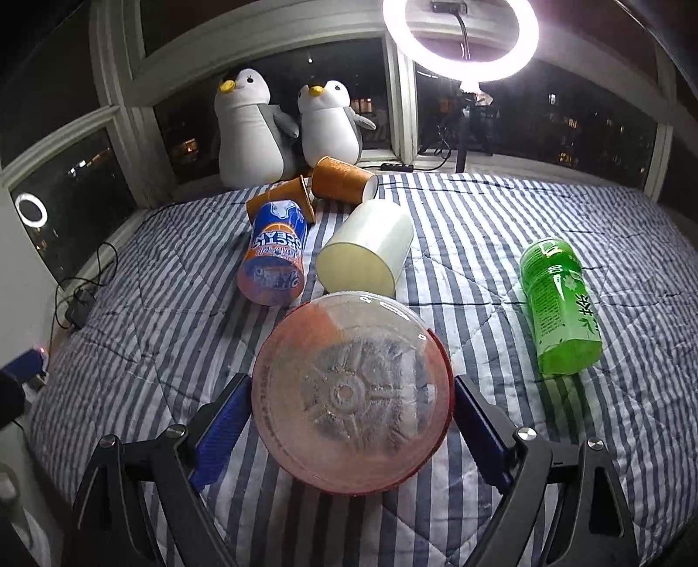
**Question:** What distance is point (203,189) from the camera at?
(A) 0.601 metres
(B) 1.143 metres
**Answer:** A

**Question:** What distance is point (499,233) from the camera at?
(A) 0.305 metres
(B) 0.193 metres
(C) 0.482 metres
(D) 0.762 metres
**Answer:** A

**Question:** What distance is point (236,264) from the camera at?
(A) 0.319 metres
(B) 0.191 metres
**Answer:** A

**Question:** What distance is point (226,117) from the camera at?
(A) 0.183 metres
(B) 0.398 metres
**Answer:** B

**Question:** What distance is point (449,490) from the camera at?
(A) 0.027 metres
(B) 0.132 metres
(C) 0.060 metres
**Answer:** B

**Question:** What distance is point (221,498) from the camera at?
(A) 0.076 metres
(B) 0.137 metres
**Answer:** B

